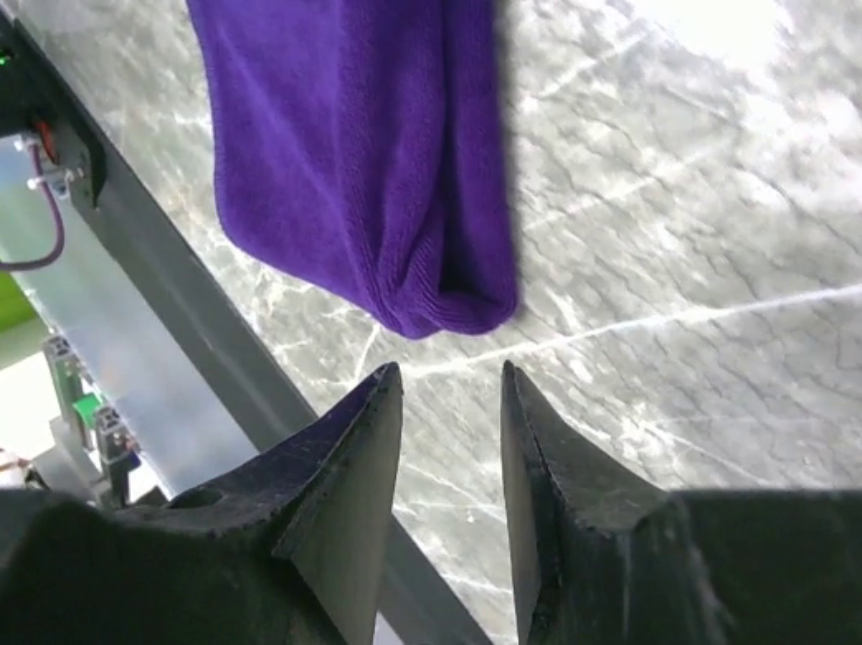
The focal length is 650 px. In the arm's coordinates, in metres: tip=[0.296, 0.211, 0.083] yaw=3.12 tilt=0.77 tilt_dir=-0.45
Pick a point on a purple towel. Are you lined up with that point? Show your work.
Purple towel: pixel (344, 18)
Going straight down, the gripper lands at: (613, 265)
Offset right in the image ≈ -0.081 m
Offset up in the image ≈ 0.063 m
Image right, in the arm's axes = (cos(yaw), sin(yaw)) = (cos(3.12), sin(3.12)) = (-1.000, 0.022)
Image up, in the arm's axes = (-sin(yaw), cos(yaw)) = (-0.022, -1.000)
Move = offset right × image right + offset up × image up = -0.081 × (-1.000, 0.022) + 0.063 × (-0.022, -1.000) = (0.080, -0.065) m
Target = tip + move = (0.296, 0.211) + (0.080, -0.065) = (0.376, 0.146) m
Distance to move = √(0.080² + (-0.065)²) = 0.103 m
Lined up (within 0.02 m)? 0.103 ≥ 0.02, so no
